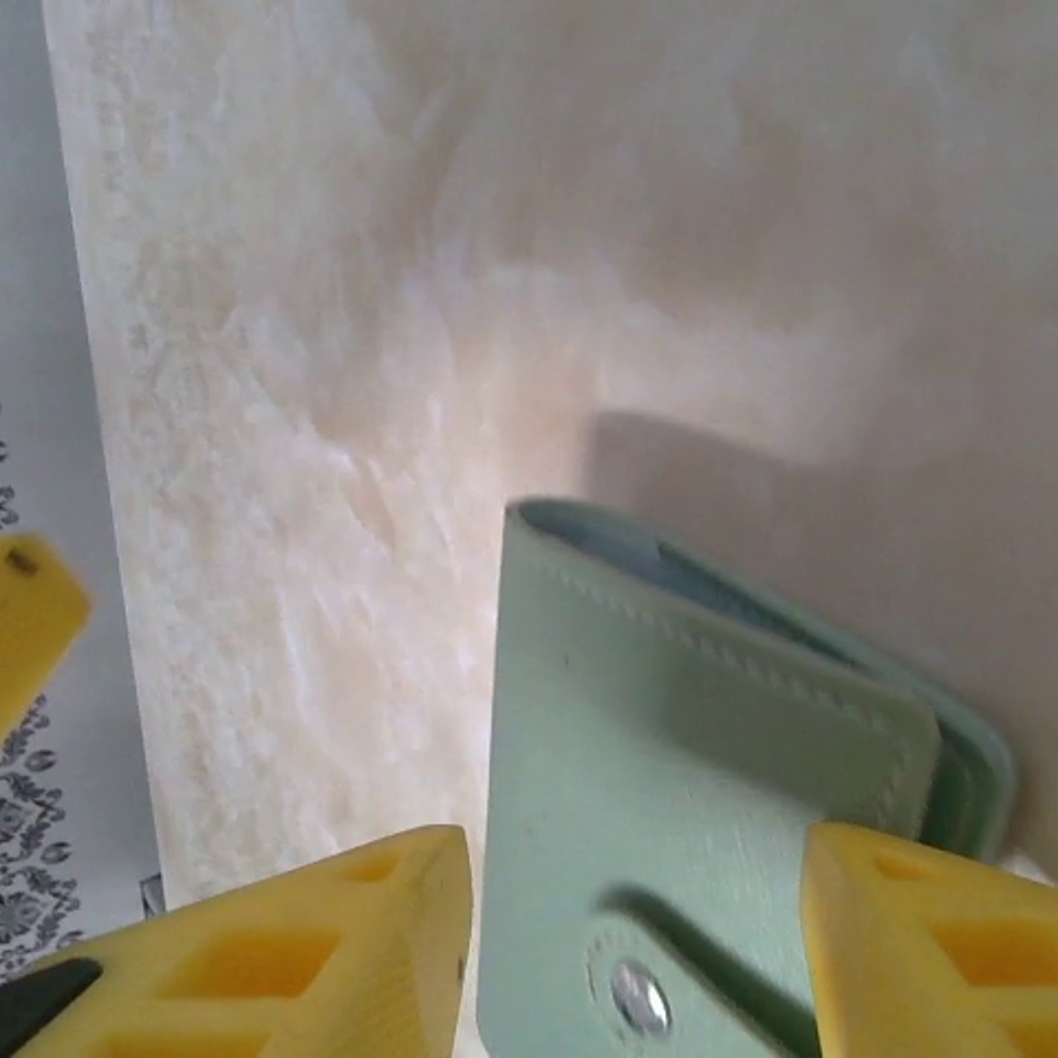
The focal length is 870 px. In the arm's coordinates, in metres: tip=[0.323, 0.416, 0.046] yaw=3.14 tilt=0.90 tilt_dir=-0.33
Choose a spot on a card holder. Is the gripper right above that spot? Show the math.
Card holder: at (675, 750)
Going straight down, the gripper lands at: (711, 830)
Offset right in the image ≈ -0.005 m
Offset up in the image ≈ 0.008 m
Image right, in the arm's axes = (cos(yaw), sin(yaw)) = (cos(3.14), sin(3.14)) = (-1.000, 0.002)
Image up, in the arm's axes = (-sin(yaw), cos(yaw)) = (-0.002, -1.000)
Move = offset right × image right + offset up × image up = -0.005 × (-1.000, 0.002) + 0.008 × (-0.002, -1.000) = (0.005, -0.008) m
Goal = tip + move = (0.323, 0.416) + (0.005, -0.008) = (0.328, 0.408) m
Length of the move = √(0.005² + (-0.008)²) = 0.009 m
Lined up (within 0.02 m)? 0.009 < 0.02, so yes
